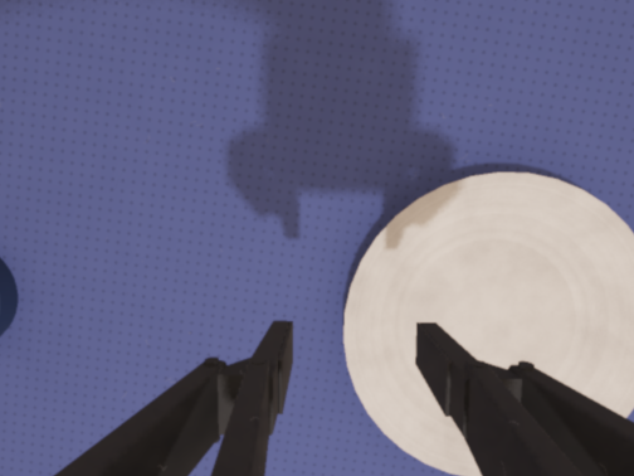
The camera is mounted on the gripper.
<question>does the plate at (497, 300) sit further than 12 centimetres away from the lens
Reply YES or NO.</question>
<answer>YES.</answer>
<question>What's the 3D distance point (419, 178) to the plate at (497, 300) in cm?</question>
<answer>About 11.7 centimetres.</answer>
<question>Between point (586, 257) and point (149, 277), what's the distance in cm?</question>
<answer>About 34.9 centimetres.</answer>
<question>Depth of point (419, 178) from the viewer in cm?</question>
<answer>About 28.8 centimetres.</answer>
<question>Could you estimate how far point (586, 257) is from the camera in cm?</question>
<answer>About 28.0 centimetres.</answer>
